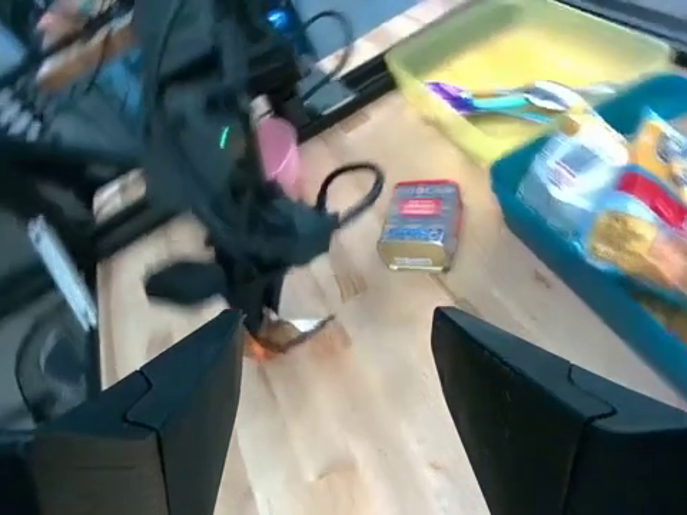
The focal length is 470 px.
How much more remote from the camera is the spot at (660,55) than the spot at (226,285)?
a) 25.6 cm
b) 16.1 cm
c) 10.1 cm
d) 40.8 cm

c) 10.1 cm

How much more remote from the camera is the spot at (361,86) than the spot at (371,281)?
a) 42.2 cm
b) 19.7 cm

b) 19.7 cm

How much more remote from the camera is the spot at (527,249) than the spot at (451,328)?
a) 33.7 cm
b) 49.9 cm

a) 33.7 cm

